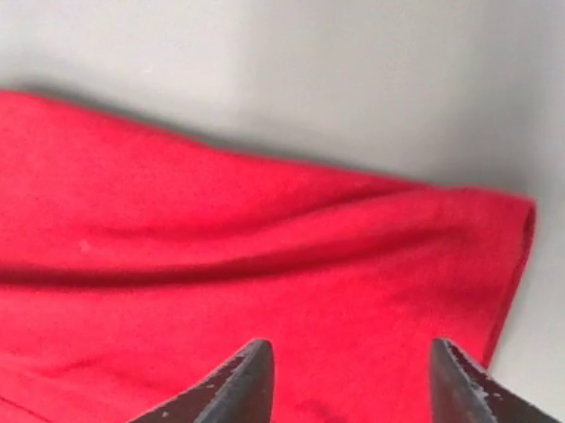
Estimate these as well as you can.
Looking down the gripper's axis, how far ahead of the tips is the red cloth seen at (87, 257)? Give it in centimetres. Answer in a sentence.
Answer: Projected onto the approach axis, the distance from the fingertips to the red cloth seen at (87, 257) comes to 7.2 centimetres.
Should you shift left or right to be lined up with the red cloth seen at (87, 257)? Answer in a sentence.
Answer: The red cloth seen at (87, 257) lies to the gripper's left.
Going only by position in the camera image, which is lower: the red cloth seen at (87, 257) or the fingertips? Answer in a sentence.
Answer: In the camera image, the fingertips appear lower than the red cloth seen at (87, 257).
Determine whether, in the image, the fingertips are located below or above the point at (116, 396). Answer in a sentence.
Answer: The fingertips appear above the point at (116, 396) in the image.
